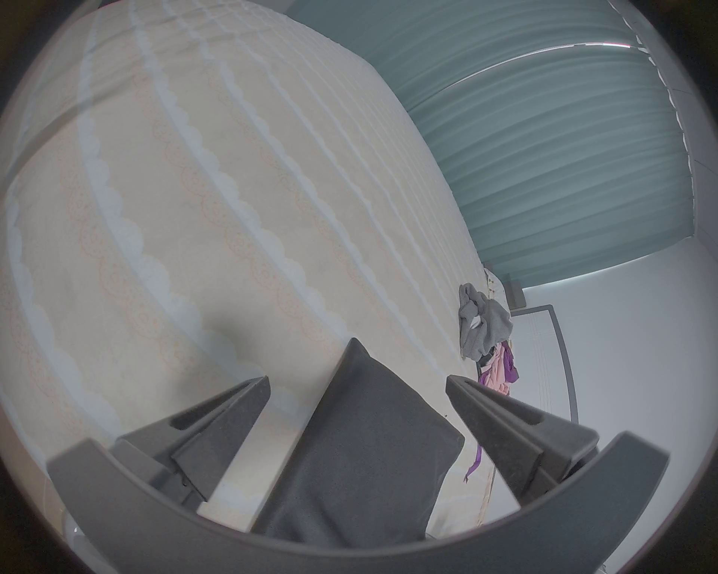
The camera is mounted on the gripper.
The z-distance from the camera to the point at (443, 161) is 1162 mm.
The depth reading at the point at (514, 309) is 1293 mm.
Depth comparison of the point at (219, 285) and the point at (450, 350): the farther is the point at (450, 350).
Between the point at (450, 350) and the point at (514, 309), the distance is 1410 mm.
